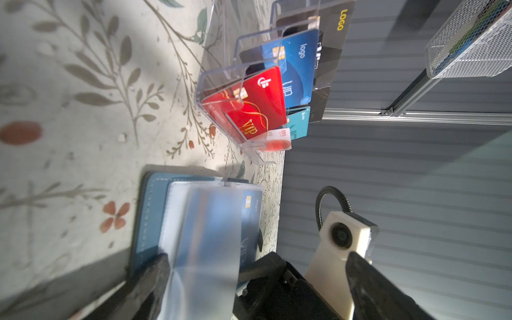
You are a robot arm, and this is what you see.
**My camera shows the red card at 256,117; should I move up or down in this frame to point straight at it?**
Up

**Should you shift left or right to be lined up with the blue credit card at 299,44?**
Right

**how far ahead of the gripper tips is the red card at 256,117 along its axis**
0.099m

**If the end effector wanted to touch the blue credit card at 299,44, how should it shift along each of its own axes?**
0.031m right, 0.099m up, 0.081m forward

